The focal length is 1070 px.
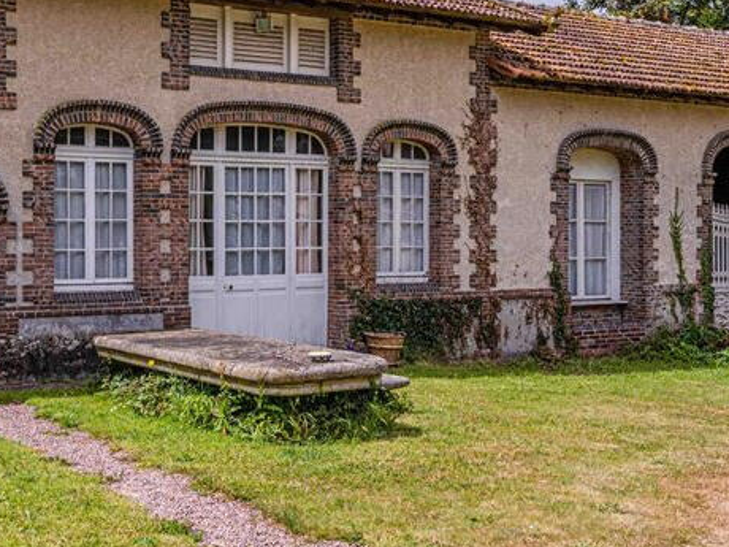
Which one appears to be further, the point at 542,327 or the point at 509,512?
the point at 542,327

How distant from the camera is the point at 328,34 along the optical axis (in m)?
13.9

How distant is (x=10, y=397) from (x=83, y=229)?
7.37 feet

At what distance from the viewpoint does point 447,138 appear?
14862 mm

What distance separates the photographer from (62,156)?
12.0 m

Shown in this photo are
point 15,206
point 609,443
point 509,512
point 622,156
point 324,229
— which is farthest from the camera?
point 622,156

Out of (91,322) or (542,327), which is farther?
(542,327)

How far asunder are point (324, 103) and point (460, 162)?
2301 mm

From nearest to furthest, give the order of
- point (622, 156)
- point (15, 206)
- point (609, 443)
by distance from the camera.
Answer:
point (609, 443), point (15, 206), point (622, 156)

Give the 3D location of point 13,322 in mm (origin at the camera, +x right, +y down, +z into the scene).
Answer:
(-3896, 551, 11549)

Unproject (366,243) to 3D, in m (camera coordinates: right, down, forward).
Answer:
(0.02, -0.40, 14.23)

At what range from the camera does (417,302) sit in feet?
47.8

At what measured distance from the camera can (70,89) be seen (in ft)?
39.1

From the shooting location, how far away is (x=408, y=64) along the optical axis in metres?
14.5

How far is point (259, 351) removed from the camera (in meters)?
10.0

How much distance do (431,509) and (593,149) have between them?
35.4 feet

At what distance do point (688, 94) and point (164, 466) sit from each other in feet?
38.2

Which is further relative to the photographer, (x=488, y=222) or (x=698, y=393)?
(x=488, y=222)

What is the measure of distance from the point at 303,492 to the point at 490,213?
873cm

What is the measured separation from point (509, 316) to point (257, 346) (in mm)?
5932

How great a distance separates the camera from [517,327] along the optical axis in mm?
15613

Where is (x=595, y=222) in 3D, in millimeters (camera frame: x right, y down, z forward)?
(3530, -794, 16860)

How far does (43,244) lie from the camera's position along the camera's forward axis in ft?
38.4
